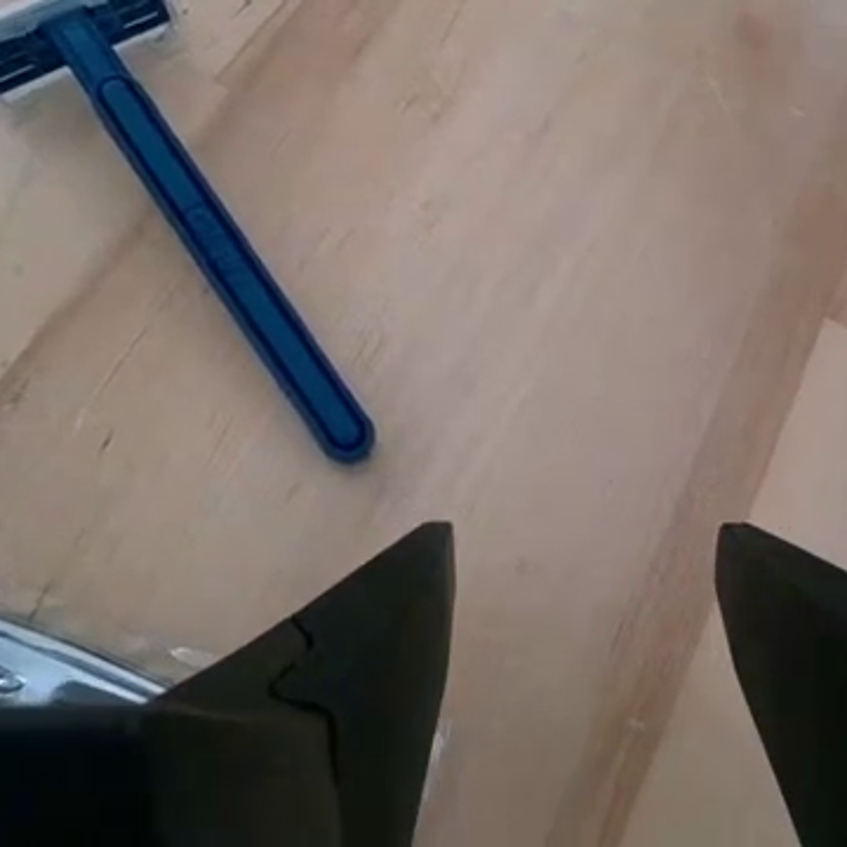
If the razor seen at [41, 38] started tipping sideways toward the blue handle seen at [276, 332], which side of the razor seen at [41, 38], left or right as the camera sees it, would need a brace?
right

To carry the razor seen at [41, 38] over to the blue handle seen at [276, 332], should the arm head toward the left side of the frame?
no

